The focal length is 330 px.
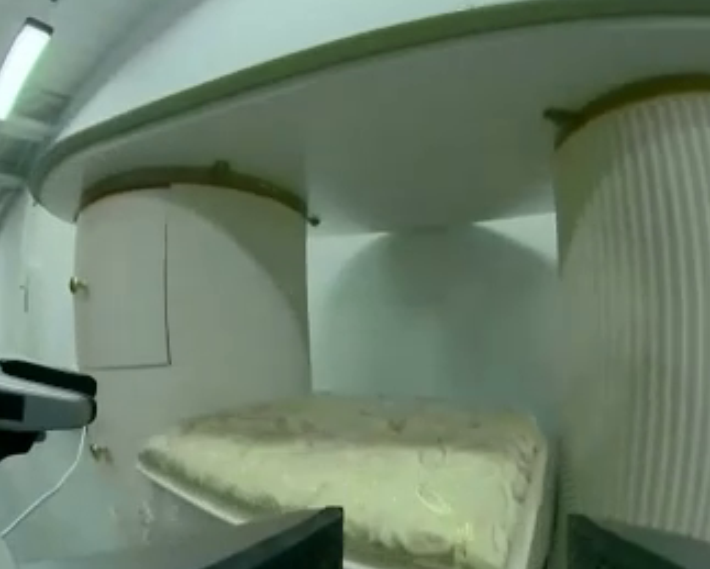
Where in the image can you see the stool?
(359, 473)

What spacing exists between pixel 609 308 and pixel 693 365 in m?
0.090

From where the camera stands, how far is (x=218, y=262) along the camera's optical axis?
18.21 inches

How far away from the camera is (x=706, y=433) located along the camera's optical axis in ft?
0.451

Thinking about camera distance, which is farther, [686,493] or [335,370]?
[335,370]

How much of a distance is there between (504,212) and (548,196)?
0.367 ft

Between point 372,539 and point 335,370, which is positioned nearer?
point 372,539

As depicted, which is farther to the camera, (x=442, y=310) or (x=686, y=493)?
(x=442, y=310)

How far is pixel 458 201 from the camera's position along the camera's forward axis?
59.9 centimetres

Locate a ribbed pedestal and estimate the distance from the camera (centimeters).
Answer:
(678, 330), 17.1 centimeters

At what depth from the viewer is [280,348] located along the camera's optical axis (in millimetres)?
518

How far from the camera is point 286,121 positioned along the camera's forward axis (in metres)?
0.382

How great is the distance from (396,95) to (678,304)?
318 millimetres

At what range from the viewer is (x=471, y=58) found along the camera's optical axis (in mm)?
261

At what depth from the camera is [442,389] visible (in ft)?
2.385

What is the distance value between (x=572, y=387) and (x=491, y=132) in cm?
30.8

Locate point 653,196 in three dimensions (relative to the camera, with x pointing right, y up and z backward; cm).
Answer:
(23.0, 8.7, -20.2)

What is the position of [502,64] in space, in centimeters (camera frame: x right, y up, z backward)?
(11.4, 19.9, -25.9)

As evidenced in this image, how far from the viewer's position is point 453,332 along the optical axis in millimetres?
726
